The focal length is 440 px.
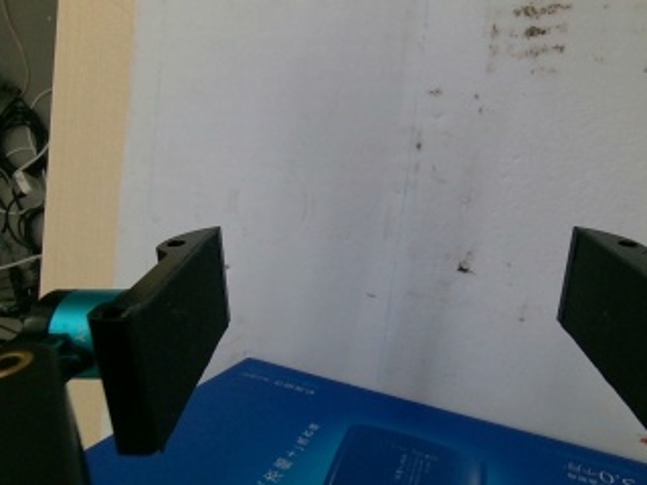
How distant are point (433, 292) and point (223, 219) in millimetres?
146

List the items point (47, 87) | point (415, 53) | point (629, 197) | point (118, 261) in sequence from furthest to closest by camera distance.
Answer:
point (47, 87), point (118, 261), point (415, 53), point (629, 197)

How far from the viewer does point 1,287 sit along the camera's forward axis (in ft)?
4.194

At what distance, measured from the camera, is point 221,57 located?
0.294 metres

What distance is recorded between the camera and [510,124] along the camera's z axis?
0.776ft

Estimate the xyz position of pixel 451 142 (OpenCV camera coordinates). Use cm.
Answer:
(7.4, -5.8, 24.8)

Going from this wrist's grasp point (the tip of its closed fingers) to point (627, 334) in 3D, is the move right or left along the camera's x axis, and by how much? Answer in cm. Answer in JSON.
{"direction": "right", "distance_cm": 4.1}

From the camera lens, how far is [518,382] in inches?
9.57

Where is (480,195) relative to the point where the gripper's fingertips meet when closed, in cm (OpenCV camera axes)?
(7.1, -3.5, 13.2)

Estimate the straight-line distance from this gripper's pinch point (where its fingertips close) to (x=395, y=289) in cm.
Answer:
15.5

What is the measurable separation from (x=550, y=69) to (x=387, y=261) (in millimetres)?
140

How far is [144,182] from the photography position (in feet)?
1.052

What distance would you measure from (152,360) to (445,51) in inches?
9.26

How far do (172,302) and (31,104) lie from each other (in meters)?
1.415

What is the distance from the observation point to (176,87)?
30.7 cm

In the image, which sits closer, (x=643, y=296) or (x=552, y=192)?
(x=643, y=296)

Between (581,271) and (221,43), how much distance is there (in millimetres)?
271

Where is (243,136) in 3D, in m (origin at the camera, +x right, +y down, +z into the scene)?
(-0.052, -0.069, 0.292)

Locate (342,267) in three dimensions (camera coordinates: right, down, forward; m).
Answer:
(0.012, 0.016, 0.274)

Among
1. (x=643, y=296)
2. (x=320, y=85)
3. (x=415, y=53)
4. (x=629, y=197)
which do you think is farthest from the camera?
(x=320, y=85)

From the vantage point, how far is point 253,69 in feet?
0.940

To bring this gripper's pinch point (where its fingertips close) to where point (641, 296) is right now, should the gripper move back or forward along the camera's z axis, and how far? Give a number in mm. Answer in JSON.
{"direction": "back", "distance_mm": 37}

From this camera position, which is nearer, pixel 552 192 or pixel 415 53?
pixel 552 192

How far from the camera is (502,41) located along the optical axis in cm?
23.5

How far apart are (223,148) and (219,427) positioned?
0.174 meters

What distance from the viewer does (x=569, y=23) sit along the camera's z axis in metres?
0.224

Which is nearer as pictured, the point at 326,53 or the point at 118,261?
the point at 326,53
